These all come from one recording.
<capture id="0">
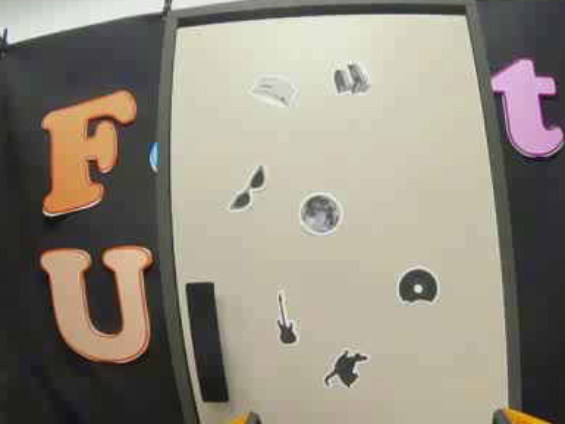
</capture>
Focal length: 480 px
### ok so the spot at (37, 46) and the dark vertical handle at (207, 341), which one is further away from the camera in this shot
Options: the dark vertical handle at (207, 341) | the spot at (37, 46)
the spot at (37, 46)

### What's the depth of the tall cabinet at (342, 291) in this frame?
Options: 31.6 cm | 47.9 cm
47.9 cm

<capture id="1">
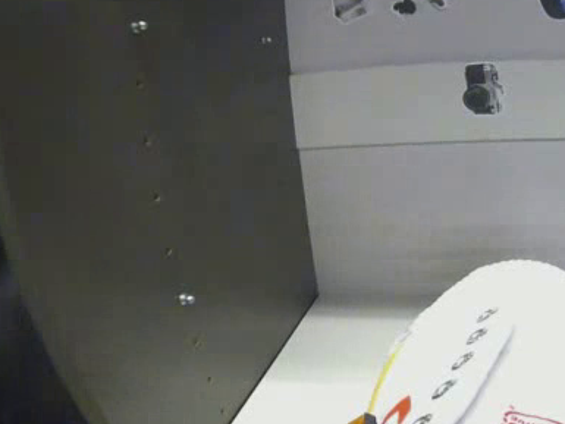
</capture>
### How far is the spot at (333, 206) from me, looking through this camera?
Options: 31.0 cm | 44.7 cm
44.7 cm

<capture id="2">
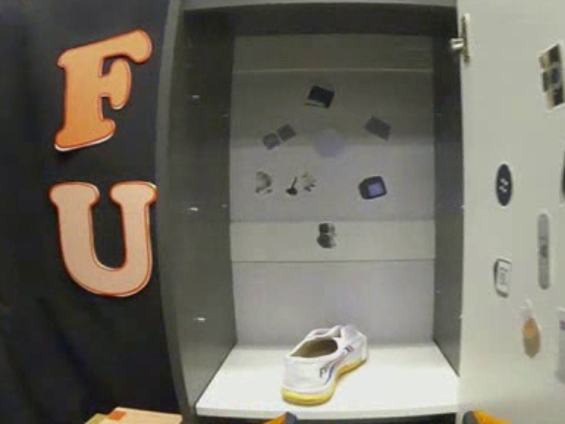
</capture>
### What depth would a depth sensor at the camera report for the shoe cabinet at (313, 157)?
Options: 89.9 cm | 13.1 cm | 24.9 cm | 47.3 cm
89.9 cm

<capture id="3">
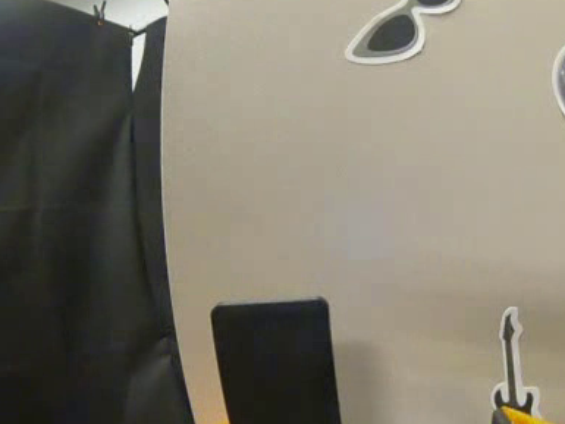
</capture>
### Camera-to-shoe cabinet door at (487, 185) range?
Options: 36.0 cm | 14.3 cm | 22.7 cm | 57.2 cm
14.3 cm

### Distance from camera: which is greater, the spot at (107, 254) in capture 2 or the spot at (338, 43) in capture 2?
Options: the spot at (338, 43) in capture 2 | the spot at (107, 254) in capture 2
the spot at (107, 254) in capture 2

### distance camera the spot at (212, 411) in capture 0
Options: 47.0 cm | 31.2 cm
47.0 cm

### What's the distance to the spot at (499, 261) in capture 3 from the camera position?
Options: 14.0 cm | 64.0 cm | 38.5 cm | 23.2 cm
14.0 cm

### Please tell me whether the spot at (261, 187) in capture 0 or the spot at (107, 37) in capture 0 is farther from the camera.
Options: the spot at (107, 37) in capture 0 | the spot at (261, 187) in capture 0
the spot at (107, 37) in capture 0

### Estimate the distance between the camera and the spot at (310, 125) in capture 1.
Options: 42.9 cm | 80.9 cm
42.9 cm

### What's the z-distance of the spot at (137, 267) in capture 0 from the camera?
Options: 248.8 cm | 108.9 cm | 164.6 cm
108.9 cm

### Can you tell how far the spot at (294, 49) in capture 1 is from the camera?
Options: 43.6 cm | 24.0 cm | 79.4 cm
43.6 cm

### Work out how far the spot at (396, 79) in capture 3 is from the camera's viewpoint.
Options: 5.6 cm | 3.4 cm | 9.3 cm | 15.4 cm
15.4 cm

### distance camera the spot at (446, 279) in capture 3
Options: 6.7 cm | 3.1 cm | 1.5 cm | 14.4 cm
14.4 cm

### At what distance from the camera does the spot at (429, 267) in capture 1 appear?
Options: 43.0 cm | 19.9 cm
43.0 cm

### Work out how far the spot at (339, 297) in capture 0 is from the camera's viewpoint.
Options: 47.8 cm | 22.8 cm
47.8 cm

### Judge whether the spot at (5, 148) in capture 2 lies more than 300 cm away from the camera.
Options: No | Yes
No

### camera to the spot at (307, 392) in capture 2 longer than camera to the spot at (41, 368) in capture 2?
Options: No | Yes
No

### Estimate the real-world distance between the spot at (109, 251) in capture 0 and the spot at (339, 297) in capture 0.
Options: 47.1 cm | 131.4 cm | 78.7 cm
78.7 cm

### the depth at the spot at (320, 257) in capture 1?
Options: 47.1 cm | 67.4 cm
47.1 cm

